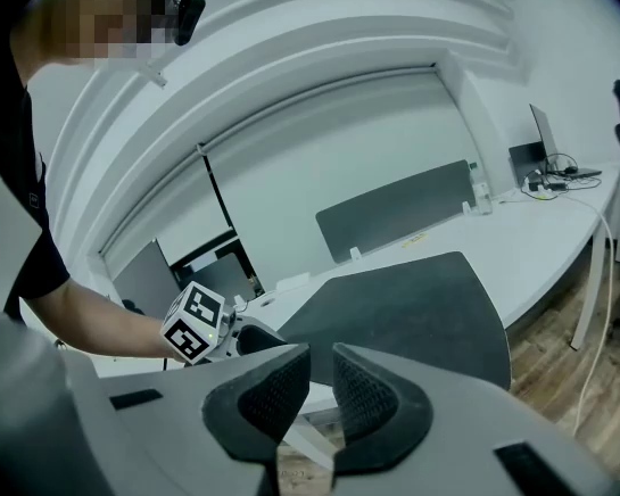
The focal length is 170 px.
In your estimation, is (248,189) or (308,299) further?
(248,189)

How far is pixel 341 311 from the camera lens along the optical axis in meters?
0.378

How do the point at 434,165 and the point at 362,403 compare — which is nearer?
the point at 362,403

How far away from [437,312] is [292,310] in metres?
0.398

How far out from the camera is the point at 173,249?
1134 mm

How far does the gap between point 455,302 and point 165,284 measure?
987mm

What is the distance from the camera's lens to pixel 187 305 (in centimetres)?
18.7

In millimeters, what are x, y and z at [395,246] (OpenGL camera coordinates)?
(357, 10, -671)

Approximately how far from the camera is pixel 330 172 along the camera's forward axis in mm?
946

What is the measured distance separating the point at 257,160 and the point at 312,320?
0.972 m

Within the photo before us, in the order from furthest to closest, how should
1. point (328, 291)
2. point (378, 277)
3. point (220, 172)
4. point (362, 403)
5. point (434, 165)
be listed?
point (220, 172), point (434, 165), point (328, 291), point (378, 277), point (362, 403)

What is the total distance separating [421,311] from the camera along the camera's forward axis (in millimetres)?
251

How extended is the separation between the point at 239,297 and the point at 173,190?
97.9cm

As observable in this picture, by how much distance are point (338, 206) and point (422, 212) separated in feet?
1.247

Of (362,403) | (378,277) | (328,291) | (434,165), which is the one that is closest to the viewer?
(362,403)

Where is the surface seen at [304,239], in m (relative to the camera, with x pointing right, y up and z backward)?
(-0.034, 0.051, -1.012)

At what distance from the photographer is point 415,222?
0.678 meters

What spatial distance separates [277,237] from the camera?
1.028 metres

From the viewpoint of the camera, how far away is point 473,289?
22.1cm

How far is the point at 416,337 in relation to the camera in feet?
0.673

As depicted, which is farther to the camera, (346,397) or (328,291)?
(328,291)

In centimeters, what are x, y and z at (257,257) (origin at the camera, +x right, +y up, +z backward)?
(-32.9, -5.9, -105.9)

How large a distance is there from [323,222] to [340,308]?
407mm
